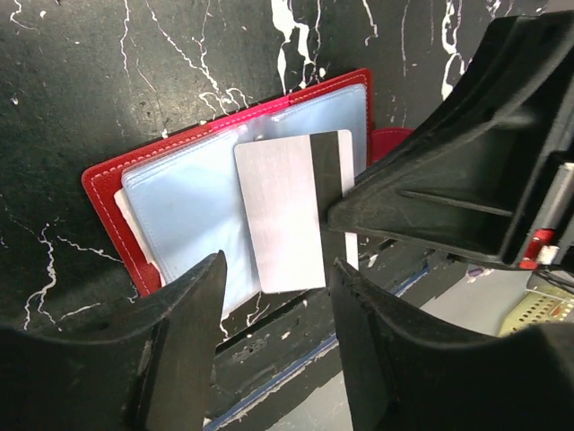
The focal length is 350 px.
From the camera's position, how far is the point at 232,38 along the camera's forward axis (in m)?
0.150

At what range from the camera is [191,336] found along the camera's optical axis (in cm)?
9.2

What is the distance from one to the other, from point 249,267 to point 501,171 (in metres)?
0.133

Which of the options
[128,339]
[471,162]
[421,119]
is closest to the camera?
[128,339]

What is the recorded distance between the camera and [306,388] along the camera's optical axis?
1.024ft

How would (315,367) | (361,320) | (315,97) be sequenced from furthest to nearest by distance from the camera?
(315,367), (315,97), (361,320)

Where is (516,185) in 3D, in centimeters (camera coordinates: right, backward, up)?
(10.1, -14.8, 1.4)

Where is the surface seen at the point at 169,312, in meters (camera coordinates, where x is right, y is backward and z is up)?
(-0.027, -0.085, -0.023)

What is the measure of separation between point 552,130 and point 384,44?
0.107m

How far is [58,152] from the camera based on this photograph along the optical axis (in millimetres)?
129

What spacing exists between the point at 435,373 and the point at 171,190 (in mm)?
129

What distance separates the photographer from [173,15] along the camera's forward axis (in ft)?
0.438

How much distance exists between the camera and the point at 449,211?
163 mm

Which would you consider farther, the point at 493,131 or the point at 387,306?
the point at 493,131

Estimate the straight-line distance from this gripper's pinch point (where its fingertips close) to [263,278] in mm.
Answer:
48

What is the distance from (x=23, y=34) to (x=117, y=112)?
3.6 cm

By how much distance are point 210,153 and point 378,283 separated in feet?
0.723

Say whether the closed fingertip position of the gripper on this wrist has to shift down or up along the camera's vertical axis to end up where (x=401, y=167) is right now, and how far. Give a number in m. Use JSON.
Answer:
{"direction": "up", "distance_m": 0.041}

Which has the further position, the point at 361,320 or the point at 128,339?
the point at 361,320

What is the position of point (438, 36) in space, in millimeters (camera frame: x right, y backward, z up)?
(104, -229, 120)

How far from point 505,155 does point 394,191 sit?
4.9cm

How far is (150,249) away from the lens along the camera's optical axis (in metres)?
0.157

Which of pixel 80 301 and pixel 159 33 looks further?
pixel 80 301

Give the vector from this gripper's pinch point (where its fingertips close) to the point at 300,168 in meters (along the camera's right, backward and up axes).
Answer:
(0.011, -0.017, 0.042)

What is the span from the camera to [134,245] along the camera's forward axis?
154mm

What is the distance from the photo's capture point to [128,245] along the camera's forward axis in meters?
0.152

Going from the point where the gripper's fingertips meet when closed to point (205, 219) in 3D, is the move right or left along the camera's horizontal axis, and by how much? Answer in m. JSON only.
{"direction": "left", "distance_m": 0.034}
